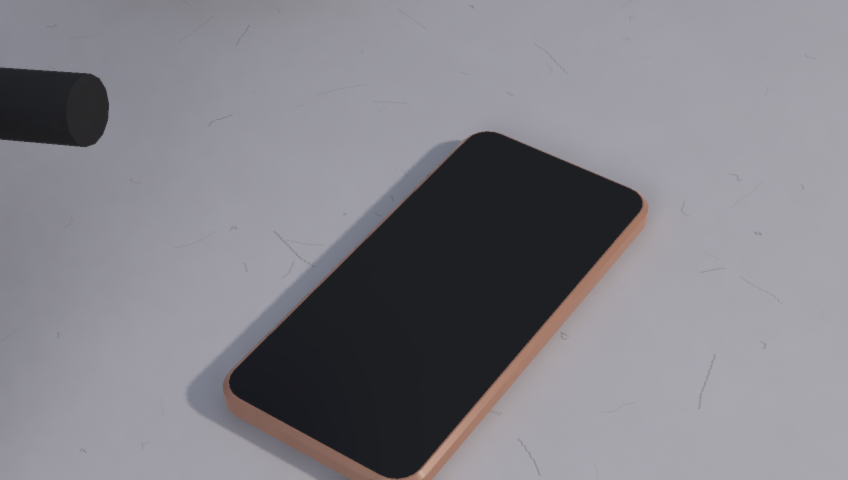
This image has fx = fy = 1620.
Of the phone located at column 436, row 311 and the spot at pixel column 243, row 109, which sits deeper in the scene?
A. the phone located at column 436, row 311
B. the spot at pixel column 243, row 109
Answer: B
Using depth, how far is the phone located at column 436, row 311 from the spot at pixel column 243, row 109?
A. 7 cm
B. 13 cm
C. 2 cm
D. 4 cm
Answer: B
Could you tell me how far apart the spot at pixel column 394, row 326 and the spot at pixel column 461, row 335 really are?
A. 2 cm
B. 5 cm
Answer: A
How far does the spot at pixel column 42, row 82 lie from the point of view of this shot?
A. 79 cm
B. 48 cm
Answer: B
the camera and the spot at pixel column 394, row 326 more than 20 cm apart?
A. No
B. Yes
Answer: B
